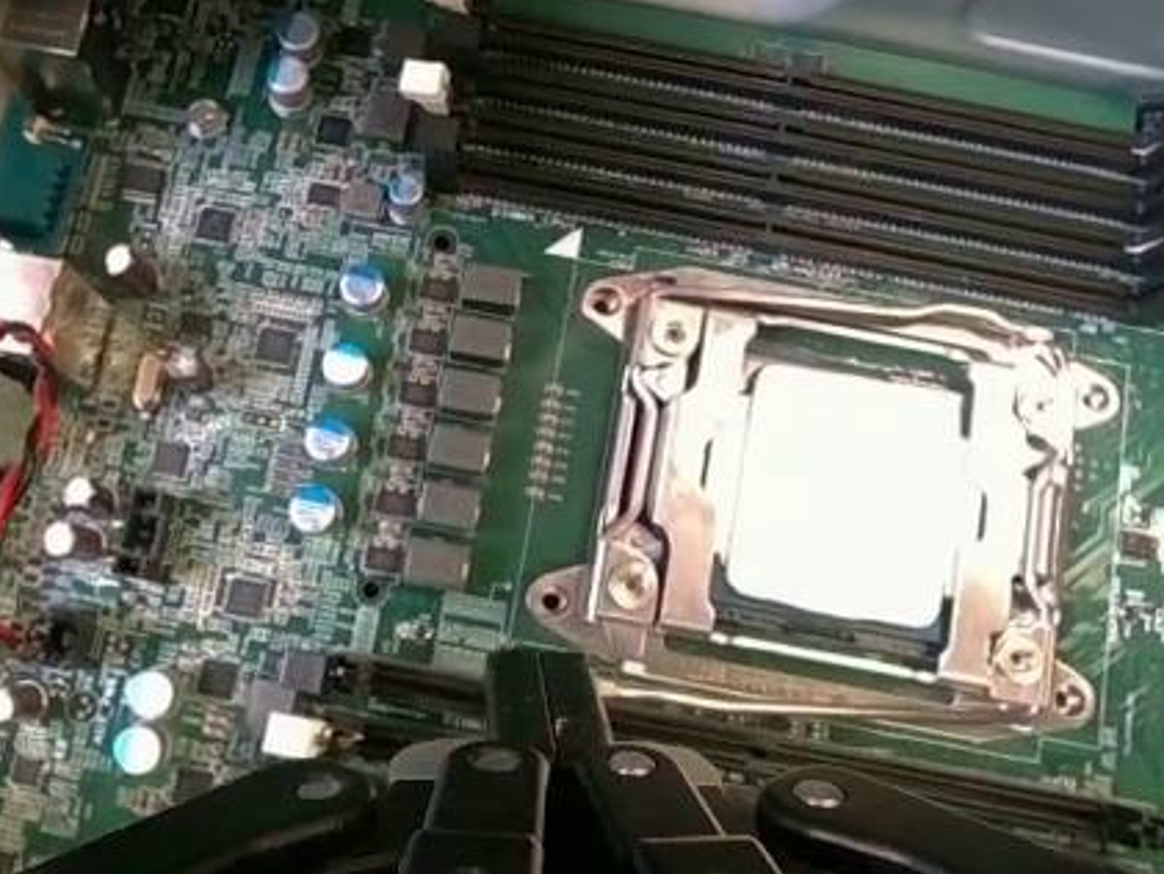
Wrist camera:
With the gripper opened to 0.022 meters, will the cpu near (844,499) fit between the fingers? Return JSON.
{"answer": false}

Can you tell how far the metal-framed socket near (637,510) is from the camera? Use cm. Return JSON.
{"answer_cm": 19}

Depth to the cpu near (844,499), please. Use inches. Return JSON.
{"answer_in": 8}

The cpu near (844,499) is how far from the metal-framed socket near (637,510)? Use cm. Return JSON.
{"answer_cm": 4}

